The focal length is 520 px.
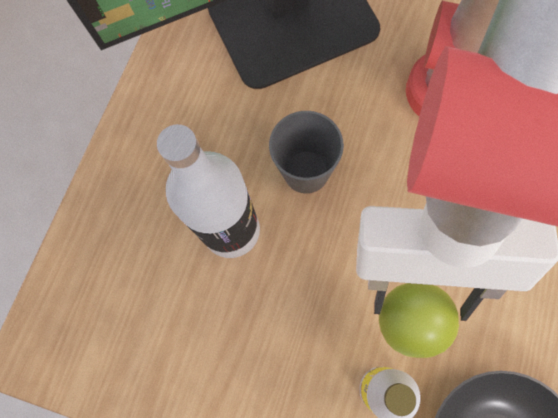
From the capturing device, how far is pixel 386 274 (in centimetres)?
39.9

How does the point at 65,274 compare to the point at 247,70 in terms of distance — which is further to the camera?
the point at 247,70

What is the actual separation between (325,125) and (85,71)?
104.2cm

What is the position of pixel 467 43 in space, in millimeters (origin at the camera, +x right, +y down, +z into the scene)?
(203, -179, 552)

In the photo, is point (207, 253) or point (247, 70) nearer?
point (207, 253)

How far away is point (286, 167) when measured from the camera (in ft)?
2.33

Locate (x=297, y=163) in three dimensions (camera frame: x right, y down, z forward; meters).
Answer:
(0.026, -0.062, 0.712)

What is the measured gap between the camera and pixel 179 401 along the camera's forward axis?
64.4 cm

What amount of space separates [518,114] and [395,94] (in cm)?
52.2

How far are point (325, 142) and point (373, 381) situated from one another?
298mm

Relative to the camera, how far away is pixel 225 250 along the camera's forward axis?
63.2 centimetres

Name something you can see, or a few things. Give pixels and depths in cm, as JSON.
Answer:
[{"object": "cup", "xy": [305, 149], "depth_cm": 71.0}, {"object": "bottle", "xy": [389, 393], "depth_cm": 50.5}]

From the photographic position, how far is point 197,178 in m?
0.45

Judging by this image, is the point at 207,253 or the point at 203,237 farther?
the point at 207,253

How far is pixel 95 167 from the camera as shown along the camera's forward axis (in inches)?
28.70

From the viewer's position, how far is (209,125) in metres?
0.74

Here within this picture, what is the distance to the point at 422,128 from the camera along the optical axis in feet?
0.93

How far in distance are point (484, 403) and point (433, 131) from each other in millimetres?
499
